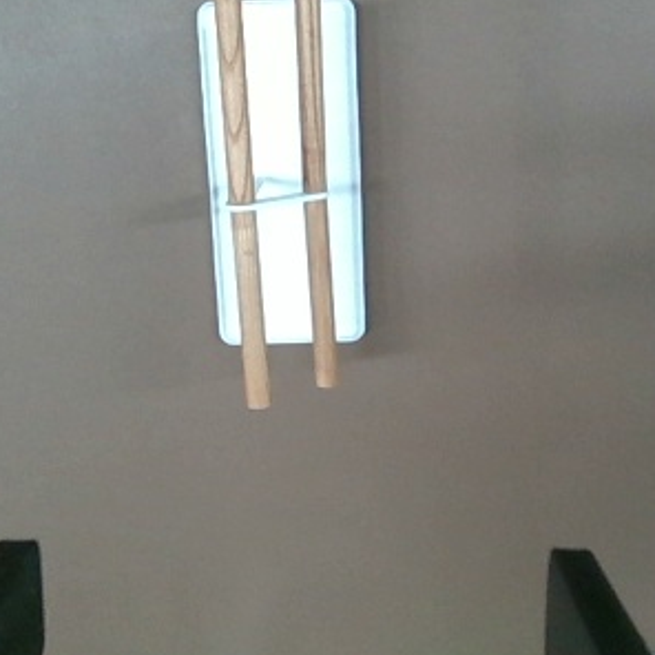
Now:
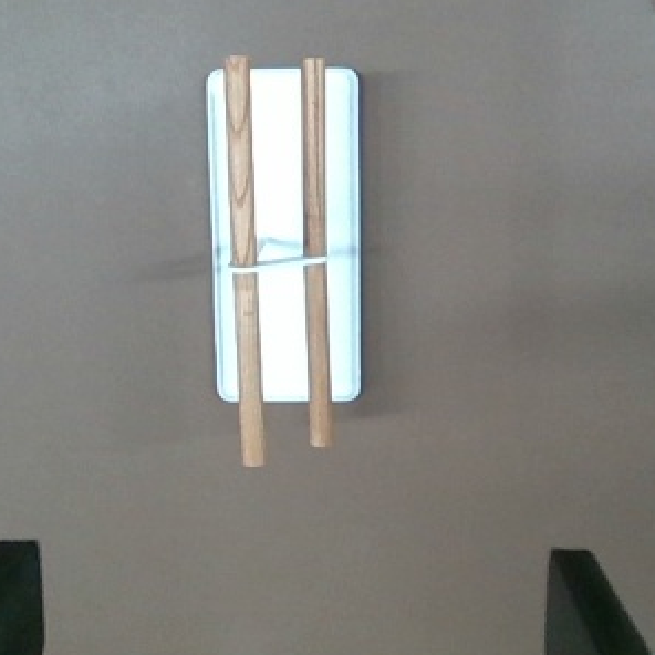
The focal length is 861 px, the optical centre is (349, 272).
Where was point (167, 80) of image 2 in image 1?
[156, 15]
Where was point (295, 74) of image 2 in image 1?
[289, 3]
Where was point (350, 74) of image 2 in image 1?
[346, 2]
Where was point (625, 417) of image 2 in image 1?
[635, 350]
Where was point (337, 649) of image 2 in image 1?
[348, 589]
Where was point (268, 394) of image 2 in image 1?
[271, 336]
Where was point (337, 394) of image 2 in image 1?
[341, 335]
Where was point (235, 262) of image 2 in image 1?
[233, 200]
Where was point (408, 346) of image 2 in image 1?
[413, 284]
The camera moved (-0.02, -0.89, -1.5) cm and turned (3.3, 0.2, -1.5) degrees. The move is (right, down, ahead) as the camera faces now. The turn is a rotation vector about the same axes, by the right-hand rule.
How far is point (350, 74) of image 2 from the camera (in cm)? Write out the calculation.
Match in image 1: (346, 2)
Lens distortion: small
Corrected for the turn = (346, 2) rotated by (-3.3, -0.2, 1.5) degrees = (349, 56)
Disparity in y = 56 - 74 = -18 px
Pixels from centre = 56 - 272 = -216 px
Depth = (focal length * move down - pixels from centre * move ahead) / disparity = (861 * (-0.89) - (-216) * (-1.5)) / (-18) = (-766.29 - 324) / (-18) = -1090.29 / (-18) = 60.6 cm
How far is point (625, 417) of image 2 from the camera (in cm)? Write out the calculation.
Match in image 1: (635, 350)
Lens distortion: small
Corrected for the turn = (635, 350) rotated by (-3.3, -0.2, 1.5) degrees = (631, 408)
Disparity in y = 408 - 417 = -9 px, too small to triangulate
Estimated depth ~ 64.6 cm
